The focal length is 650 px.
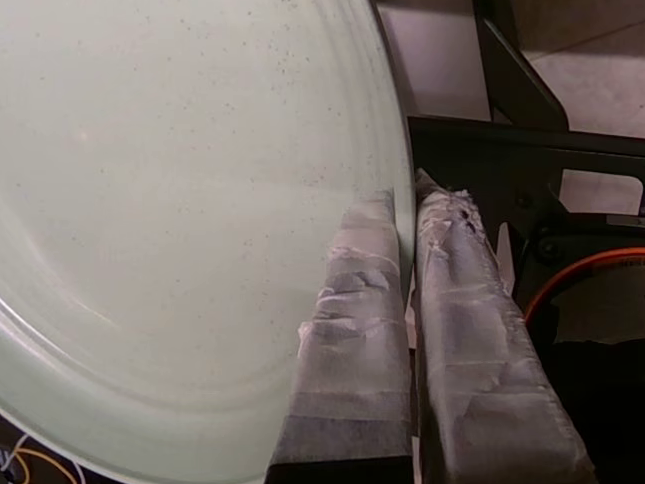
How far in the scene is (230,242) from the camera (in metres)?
0.18

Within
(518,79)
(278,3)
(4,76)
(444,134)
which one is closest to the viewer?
(278,3)

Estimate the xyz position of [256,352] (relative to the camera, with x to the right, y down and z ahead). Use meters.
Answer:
(-0.020, 0.033, 0.194)

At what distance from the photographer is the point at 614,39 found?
24.88 inches

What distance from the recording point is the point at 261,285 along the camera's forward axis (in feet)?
0.60

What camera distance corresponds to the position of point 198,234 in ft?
0.62

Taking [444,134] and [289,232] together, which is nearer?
[289,232]

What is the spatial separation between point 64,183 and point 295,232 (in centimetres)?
8.3

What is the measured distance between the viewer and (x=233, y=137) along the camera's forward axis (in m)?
0.17

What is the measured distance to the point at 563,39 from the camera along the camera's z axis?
2.133 ft

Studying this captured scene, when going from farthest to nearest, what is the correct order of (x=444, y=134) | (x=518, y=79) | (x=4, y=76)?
(x=518, y=79) > (x=444, y=134) > (x=4, y=76)

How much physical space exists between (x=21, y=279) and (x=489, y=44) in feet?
1.20

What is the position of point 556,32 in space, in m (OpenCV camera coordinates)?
(0.241, -0.215, 0.650)

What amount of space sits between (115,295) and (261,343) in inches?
2.26

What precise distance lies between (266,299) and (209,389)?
1.69 inches

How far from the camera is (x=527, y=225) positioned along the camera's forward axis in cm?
26.2

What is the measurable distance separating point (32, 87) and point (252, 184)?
7.5 centimetres

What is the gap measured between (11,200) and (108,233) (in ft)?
0.12

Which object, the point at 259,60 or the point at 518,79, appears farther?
the point at 518,79

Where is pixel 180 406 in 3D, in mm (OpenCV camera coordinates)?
(-46, 54, 213)

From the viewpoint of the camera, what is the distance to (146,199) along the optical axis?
19.2cm

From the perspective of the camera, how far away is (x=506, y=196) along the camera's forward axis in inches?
10.33
